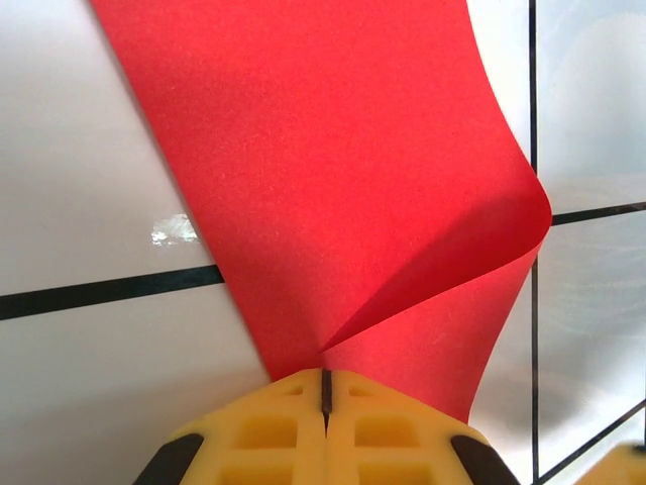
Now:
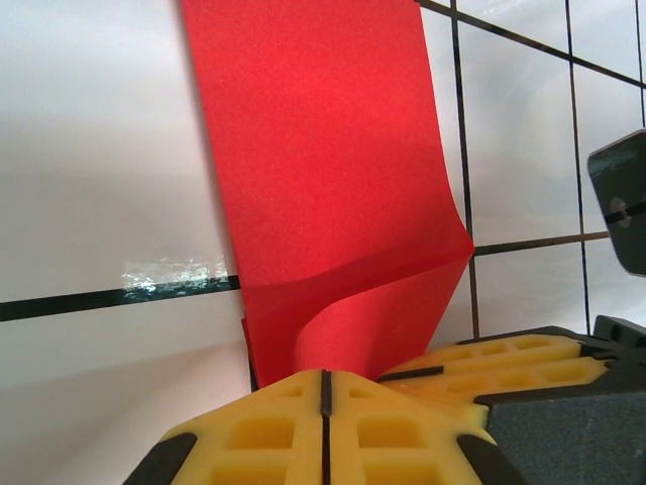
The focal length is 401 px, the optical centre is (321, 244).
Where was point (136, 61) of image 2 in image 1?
out of view
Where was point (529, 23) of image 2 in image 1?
out of view
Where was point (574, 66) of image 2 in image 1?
out of view
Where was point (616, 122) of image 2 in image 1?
out of view
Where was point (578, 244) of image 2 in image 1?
out of view
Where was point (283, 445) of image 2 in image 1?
on the gripper
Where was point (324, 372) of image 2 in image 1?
on the gripper
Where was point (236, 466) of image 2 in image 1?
on the gripper
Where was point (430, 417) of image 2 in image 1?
on the gripper
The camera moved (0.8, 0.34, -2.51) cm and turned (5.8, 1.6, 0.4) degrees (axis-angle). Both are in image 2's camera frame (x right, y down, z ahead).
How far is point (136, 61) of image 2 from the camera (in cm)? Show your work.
In image 1: out of view, so can't triangulate
Depth ≈ 9.8 cm
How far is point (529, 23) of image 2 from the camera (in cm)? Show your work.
In image 1: out of view, so can't triangulate
Depth ≈ 19.8 cm
